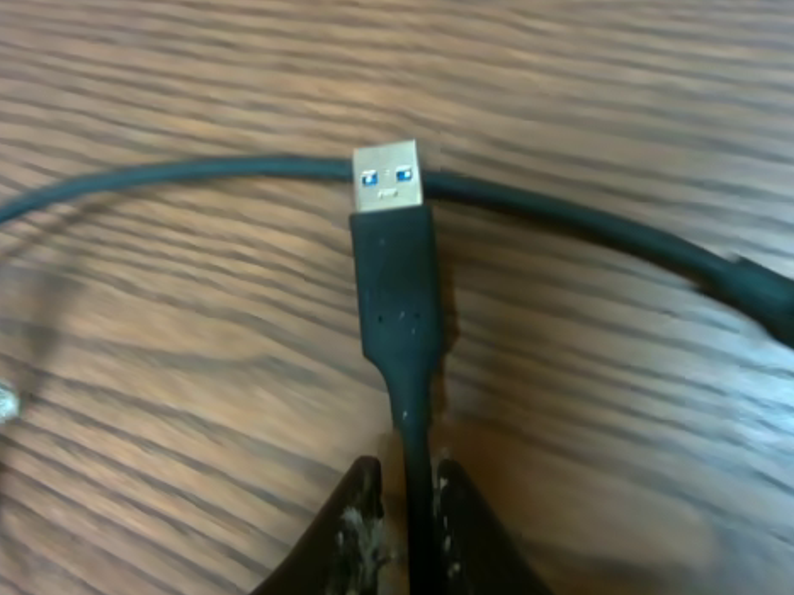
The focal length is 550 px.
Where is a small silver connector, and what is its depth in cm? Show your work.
Position in the image: (385, 164)
Opposite edges: (354, 180), (419, 172)
Span in the image = √((419 - 354)² + (180 - 172)²) = 65 px
Actual span ≈ 1.2 cm
Distance = focal length · actual span / span in the image = 550 · 1.2 / 65 = 10.2 cm
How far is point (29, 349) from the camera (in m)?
0.136
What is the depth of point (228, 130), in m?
0.124
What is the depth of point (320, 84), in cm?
11.8
